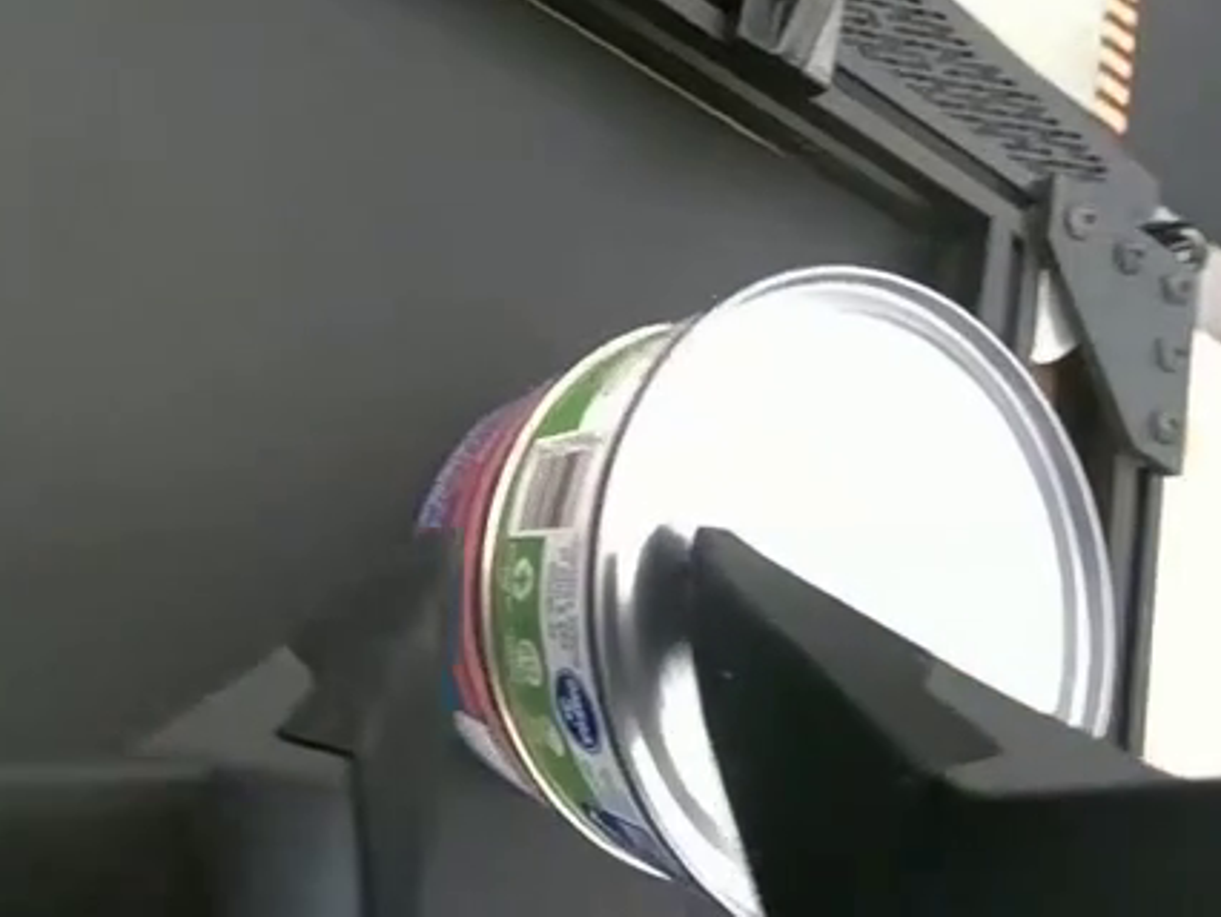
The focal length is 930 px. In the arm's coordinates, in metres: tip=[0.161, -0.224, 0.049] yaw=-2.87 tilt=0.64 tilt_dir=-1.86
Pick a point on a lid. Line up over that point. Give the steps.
Lid: pixel (841, 431)
Going straight down, the gripper lands at: (581, 563)
Offset right in the image ≈ 0.034 m
Offset up in the image ≈ 0.017 m
Image right, in the arm's axes = (cos(yaw), sin(yaw)) = (cos(-2.87), sin(-2.87)) = (-0.963, -0.268)
Image up, in the arm's axes = (-sin(yaw), cos(yaw)) = (0.268, -0.963)
Move = offset right × image right + offset up × image up = 0.034 × (-0.963, -0.268) + 0.017 × (0.268, -0.963) = (-0.028, -0.025) m
New position = tip + move = (0.161, -0.224) + (-0.028, -0.025) = (0.133, -0.249) m
Length of the move = √((-0.028)² + (-0.025)²) = 0.038 m
Already lined up (within 0.02 m)? 0.038 ≥ 0.02, so no
